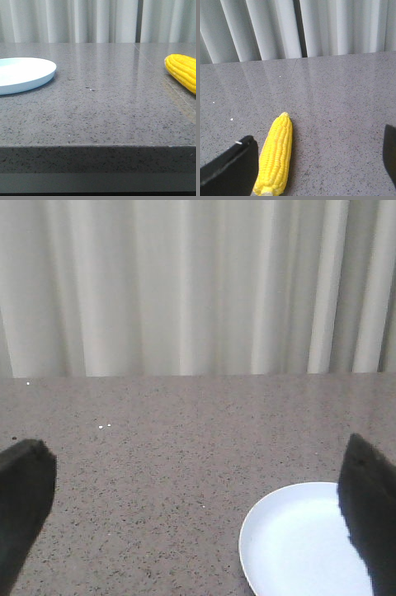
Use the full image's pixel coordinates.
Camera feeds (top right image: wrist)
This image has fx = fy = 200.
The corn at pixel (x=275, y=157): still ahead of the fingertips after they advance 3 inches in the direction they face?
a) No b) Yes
b
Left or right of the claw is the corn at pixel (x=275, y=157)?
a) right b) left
b
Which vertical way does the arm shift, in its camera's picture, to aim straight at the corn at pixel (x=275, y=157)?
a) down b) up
a
